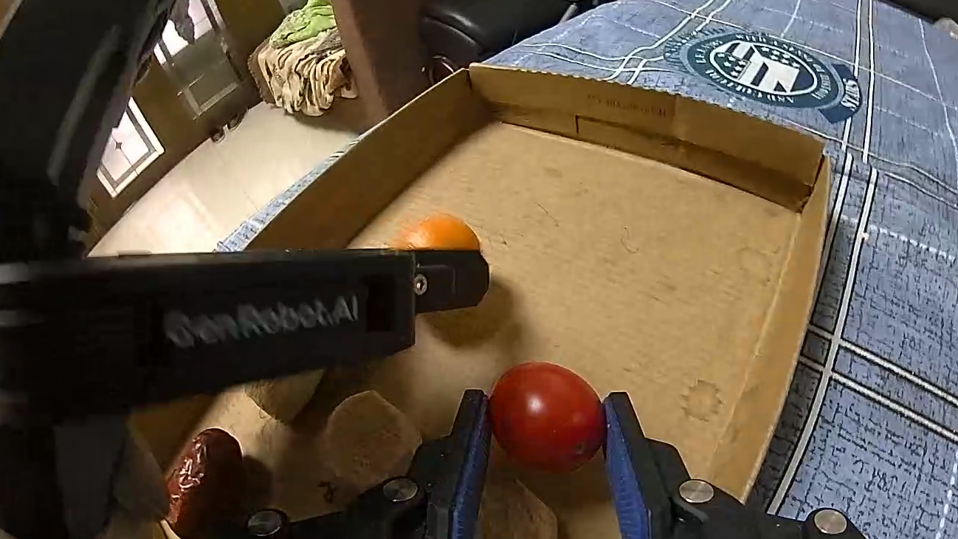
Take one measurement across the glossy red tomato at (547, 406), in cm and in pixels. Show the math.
Physical span: about 2.8 cm
Endpoints: (547, 362), (547, 471)
Apparent span = 471 - 362 = 109 px
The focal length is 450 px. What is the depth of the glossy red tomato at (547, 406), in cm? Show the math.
Distance = focal length * physical span / apparent span = 450 * 2.8 / 109 = 11.6 cm
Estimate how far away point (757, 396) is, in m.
0.13
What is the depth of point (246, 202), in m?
1.75
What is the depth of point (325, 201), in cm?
20.3
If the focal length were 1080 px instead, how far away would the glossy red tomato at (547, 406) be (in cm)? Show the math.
Distance = focal length * physical span / apparent span = 1080 * 2.8 / 109 = 27.7 cm
